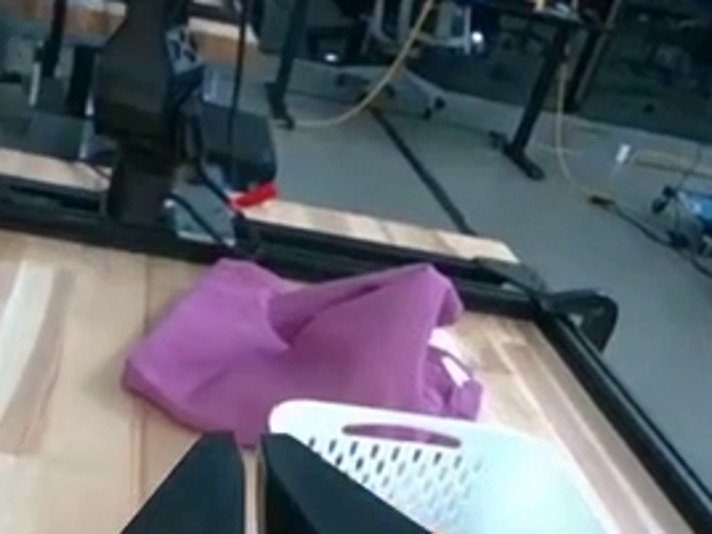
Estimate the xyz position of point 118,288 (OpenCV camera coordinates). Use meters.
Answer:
(-0.190, 0.016, 0.667)

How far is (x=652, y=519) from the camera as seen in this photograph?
0.62 metres

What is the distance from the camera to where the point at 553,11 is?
4.06 m

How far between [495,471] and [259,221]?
0.41 metres

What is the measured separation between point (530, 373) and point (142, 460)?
1.235 ft

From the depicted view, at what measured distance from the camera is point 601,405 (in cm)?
74.3

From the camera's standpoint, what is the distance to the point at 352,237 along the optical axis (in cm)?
86.6

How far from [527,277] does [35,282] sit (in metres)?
0.49

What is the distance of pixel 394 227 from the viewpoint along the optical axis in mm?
953

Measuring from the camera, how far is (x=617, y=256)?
361.4cm

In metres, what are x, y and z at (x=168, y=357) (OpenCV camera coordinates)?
(-0.129, 0.062, 0.579)

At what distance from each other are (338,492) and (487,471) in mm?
418

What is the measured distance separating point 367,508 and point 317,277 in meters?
0.70

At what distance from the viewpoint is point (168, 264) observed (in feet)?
2.37

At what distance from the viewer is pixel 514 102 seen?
4.83 m

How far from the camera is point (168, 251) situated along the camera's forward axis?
0.74 meters

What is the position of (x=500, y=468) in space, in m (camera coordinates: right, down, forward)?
(0.076, 0.110, 0.486)

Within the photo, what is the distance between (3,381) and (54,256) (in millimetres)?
180
